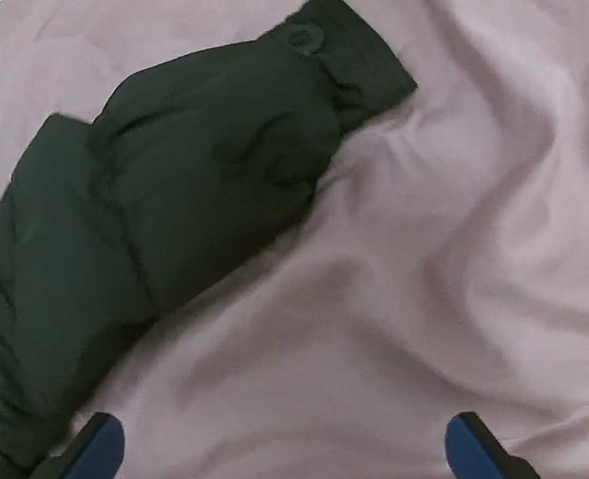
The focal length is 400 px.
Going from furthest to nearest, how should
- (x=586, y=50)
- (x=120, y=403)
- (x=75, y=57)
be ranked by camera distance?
(x=75, y=57) > (x=120, y=403) > (x=586, y=50)

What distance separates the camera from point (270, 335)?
18.7 cm

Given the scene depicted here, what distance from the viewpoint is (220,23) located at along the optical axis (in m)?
0.29

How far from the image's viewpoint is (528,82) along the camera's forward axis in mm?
163

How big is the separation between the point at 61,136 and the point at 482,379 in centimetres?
28.5

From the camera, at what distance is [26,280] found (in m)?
0.23

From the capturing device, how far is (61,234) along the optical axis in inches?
8.50

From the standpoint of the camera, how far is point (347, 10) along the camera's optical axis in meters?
0.22

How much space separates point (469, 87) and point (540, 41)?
5.2cm

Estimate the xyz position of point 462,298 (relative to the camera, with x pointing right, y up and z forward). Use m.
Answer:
(0.069, -0.022, 0.152)

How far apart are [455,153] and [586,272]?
0.254ft

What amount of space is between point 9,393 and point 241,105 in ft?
0.85

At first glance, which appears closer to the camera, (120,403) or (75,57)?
(120,403)

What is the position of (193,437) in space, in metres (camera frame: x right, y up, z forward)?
(-0.053, -0.102, 0.184)

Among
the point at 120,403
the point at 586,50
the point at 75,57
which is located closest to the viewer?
the point at 586,50

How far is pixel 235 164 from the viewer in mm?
197

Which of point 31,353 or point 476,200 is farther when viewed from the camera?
point 31,353

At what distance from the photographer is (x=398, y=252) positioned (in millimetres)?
170

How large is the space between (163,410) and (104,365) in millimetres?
48

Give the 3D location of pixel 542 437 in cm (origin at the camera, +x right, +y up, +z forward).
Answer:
(10.6, -7.9, 13.0)

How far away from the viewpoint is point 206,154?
0.639ft

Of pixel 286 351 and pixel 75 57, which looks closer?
pixel 286 351

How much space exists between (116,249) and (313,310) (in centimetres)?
10.6
